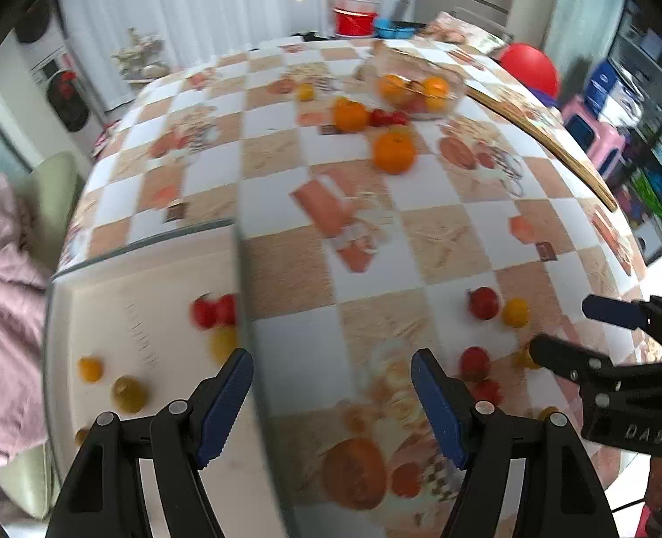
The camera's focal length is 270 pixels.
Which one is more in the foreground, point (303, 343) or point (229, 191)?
point (303, 343)

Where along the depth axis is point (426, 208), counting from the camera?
~8.5 inches

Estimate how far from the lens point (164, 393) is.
~6.0 inches

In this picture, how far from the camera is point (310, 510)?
~4.8 inches

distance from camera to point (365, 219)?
~8.4 inches

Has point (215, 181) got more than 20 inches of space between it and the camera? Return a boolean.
false

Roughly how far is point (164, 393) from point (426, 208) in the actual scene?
~9.8 inches

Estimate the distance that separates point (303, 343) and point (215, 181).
~6.9 inches

